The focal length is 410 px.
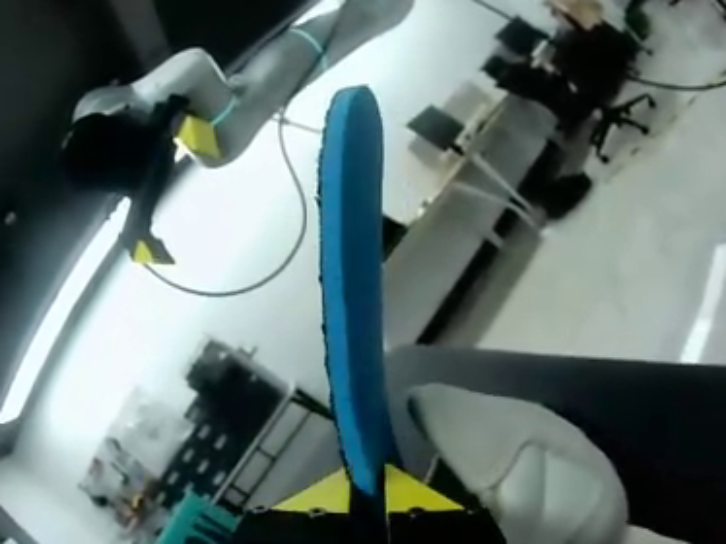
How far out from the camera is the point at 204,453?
2411 mm

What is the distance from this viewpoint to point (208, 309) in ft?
9.509

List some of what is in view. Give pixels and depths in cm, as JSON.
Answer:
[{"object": "insole", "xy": [352, 282], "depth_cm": 9.2}]

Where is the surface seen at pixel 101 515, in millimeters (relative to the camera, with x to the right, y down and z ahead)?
(-2267, 2004, 2513)

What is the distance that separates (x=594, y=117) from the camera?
9.478 feet

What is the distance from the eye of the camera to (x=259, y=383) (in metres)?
2.556

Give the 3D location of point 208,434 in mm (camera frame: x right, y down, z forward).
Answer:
(-1039, 1059, 2444)

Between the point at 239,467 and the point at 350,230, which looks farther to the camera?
the point at 239,467

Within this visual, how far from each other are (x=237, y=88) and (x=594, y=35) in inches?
146.61

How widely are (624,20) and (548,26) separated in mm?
994

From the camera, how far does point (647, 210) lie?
1.601m

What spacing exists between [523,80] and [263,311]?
2562 mm

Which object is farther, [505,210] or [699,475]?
[505,210]

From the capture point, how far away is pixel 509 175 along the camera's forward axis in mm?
3434

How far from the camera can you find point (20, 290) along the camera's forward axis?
8.030 feet

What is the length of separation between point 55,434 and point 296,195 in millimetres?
2932

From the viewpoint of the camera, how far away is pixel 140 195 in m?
0.315

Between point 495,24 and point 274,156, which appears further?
point 495,24
